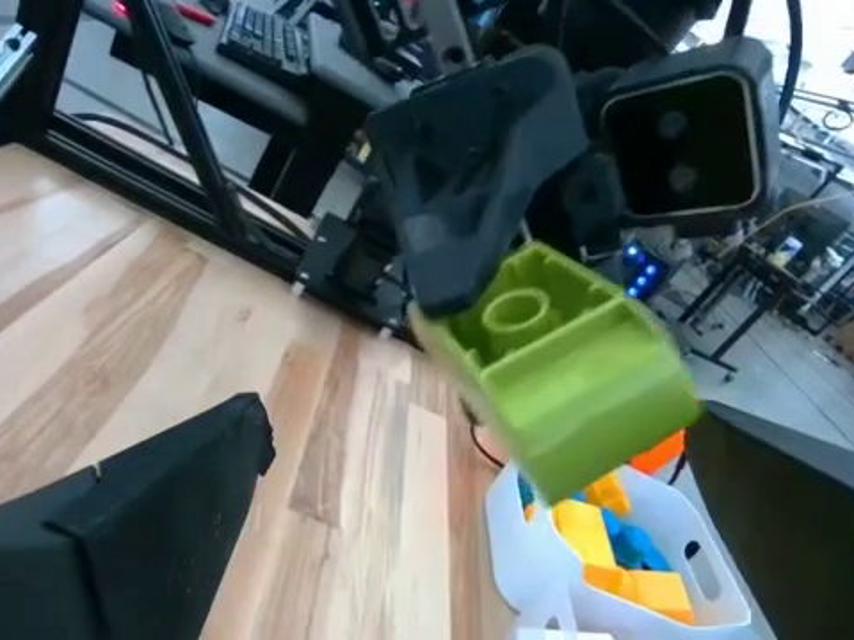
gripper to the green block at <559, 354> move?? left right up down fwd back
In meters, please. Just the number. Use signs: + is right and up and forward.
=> (0.015, 0.013, 0.003)
